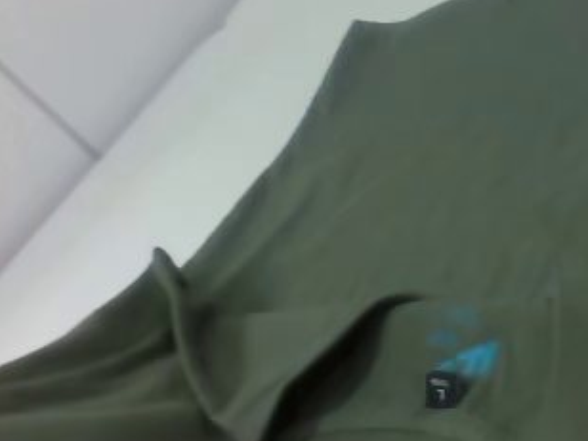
1. Quick one: pixel (413, 136) nearer the lens than pixel (451, 426)? Write 1 for yes and 0 for no.
0
2. Pixel (466, 92) and pixel (92, 14): distance? In centimetres, please. No need to be exact.
53 centimetres.
3. Is it the case that pixel (92, 14) is closer to the camera than pixel (459, 62)? Write 1 for yes and 0 for no.
0
4. I'd like the distance from the camera to pixel (466, 92). In centimetres, please. No need to be exact.
59 centimetres.
5. I wonder if pixel (54, 98) is further away from the camera than pixel (546, 409). Write 1 for yes and 0 for no.
1
6. In the actual world, pixel (459, 62) is how far from pixel (54, 98)? In centimetres, please. No need to be exact.
50 centimetres.
